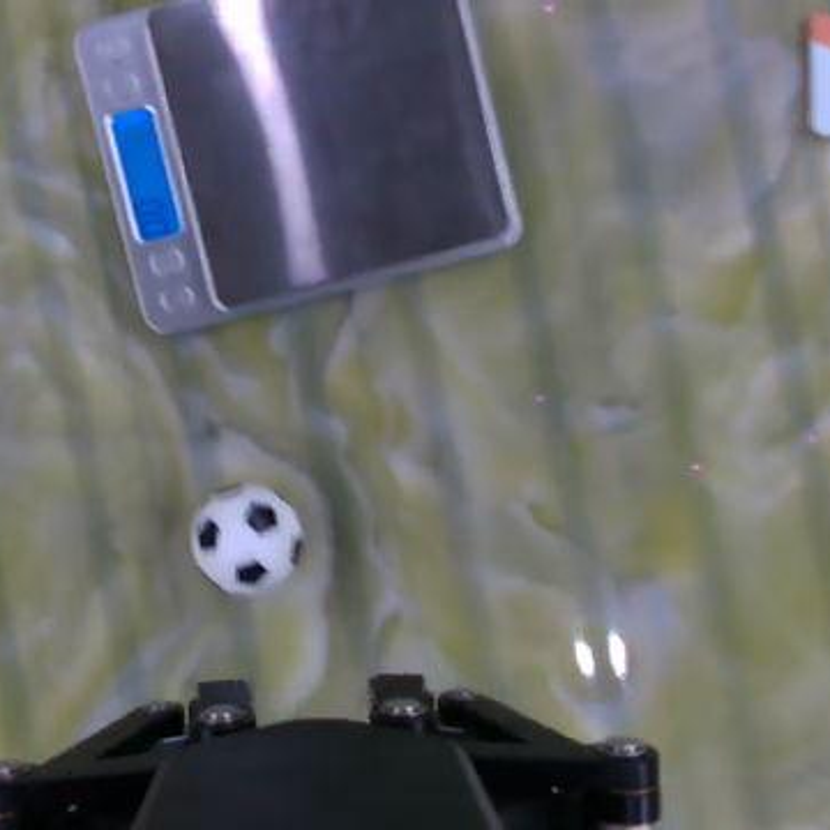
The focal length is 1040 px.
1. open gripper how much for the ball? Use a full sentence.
The real width of the ball is roughly 3.5 cm.
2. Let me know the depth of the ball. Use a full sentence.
Looking through the camera, the ball is about 32.7 cm away.
